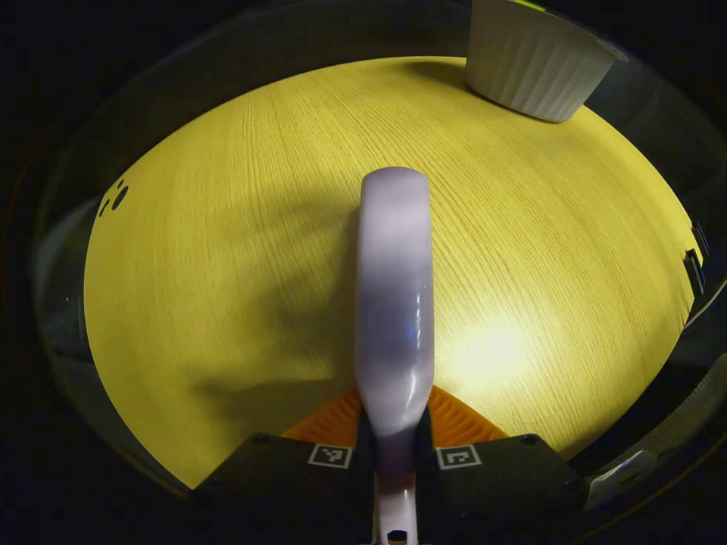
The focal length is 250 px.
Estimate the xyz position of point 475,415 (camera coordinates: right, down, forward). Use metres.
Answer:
(0.051, 0.078, 0.088)

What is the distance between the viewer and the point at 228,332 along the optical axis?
5.77 inches

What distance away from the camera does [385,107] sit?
0.201 meters

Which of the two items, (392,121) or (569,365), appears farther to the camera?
(392,121)

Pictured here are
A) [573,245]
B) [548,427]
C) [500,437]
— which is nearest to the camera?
[500,437]

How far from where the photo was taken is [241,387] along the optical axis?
135 mm

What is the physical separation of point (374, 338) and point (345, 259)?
0.071 m

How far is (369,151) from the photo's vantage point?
181 mm

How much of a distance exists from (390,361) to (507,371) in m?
0.093

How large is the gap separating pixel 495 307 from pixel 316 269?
0.121m

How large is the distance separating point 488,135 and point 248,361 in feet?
1.003

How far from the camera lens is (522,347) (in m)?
0.130

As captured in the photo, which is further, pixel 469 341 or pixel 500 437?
pixel 469 341

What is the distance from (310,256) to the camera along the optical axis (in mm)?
157

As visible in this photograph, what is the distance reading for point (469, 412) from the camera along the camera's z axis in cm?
9.1

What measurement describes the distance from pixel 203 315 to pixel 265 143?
18.4 centimetres

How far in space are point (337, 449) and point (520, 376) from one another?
13.0 centimetres

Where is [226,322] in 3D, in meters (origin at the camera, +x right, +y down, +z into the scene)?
(-0.097, 0.039, 0.149)

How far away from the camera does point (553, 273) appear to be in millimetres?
142

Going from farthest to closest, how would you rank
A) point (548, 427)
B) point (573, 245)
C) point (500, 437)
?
point (573, 245) > point (548, 427) > point (500, 437)

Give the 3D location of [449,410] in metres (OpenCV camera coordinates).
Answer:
(0.040, 0.078, 0.096)

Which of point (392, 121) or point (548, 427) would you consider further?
point (392, 121)

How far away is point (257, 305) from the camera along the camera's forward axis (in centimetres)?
15.1
